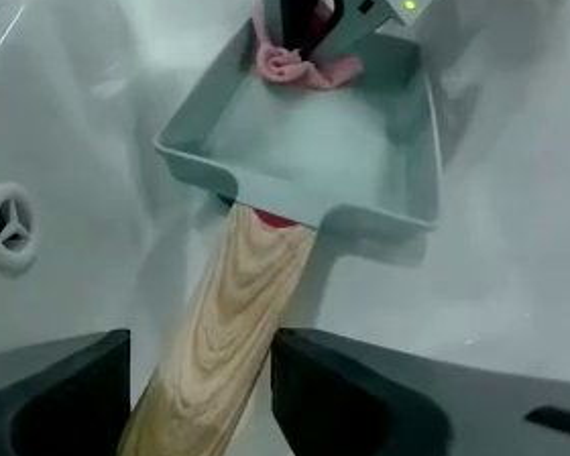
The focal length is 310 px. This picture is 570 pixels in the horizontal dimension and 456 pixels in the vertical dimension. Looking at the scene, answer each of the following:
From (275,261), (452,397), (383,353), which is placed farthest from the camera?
(275,261)

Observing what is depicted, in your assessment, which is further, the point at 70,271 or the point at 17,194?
the point at 70,271

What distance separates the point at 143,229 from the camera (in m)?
0.175

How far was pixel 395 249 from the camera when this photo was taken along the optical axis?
20.9cm

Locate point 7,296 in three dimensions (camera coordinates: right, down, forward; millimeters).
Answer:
(-76, 23, 65)

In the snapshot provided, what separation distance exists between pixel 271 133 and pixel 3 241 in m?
0.188

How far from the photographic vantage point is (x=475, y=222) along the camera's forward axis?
8.89 inches

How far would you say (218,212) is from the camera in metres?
0.202

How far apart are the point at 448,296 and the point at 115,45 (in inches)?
10.79

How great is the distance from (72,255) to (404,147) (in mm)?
225

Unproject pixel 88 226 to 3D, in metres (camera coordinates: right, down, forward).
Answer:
(-0.083, 0.002, 0.114)

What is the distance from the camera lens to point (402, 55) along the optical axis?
0.809ft

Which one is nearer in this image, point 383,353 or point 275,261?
point 383,353

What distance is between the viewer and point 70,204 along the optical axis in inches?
3.99

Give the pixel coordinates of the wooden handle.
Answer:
(237, 273)

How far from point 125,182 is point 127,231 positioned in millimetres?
29

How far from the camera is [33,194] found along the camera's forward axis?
0.080 meters

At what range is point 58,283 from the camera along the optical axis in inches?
3.50
